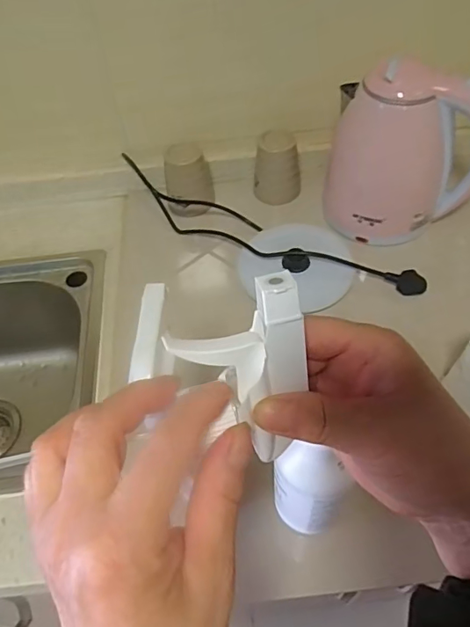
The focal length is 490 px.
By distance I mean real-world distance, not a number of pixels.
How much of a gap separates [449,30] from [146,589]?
91.3 centimetres

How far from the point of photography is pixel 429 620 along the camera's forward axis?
214 millimetres

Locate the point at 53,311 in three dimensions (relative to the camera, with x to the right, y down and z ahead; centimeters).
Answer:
(-31.3, -0.3, 84.1)

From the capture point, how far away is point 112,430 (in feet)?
0.604

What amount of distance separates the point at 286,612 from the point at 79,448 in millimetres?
1135

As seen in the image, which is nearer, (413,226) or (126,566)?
(126,566)

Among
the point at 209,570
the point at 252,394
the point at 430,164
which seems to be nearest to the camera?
the point at 209,570

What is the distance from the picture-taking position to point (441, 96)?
0.579 m

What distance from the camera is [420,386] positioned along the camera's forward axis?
207 mm

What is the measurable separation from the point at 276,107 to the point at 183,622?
851 millimetres

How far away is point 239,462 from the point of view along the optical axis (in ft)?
0.637

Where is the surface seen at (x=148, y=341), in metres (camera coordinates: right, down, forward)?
(-0.057, 0.019, 0.322)

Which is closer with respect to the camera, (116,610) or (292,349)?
(116,610)

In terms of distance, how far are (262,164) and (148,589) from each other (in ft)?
2.155

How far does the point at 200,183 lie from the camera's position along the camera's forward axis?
722 mm

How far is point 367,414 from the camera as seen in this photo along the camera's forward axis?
0.202 meters

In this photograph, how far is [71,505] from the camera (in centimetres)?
17.2

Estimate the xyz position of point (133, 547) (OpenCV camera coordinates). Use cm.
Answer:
(-3.2, 7.5, 15.6)

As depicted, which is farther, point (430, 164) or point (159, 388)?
point (430, 164)

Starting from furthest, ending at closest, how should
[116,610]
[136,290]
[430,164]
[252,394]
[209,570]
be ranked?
[136,290] → [430,164] → [252,394] → [209,570] → [116,610]

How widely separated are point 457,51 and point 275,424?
82.7cm

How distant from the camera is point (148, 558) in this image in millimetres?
157

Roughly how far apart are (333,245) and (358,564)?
0.394 meters
